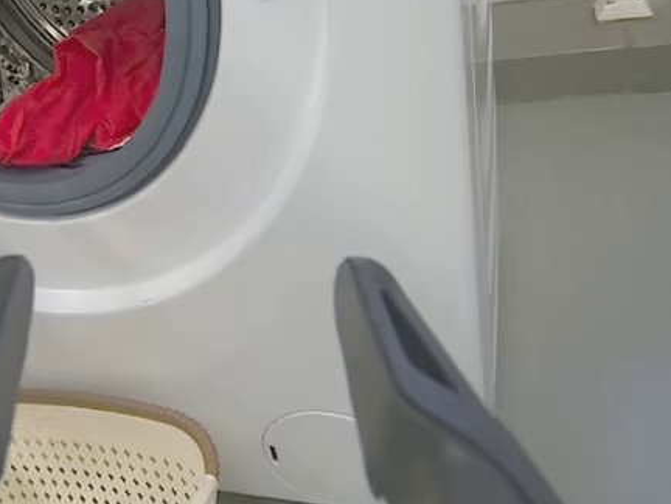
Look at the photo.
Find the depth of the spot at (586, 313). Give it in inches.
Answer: About 30.5 in.
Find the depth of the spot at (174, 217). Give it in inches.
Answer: About 19.4 in.
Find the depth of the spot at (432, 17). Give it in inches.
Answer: About 14.4 in.
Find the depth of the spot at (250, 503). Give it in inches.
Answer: About 25.1 in.
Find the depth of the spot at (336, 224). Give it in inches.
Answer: About 17.7 in.
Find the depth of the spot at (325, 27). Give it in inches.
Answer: About 15.4 in.
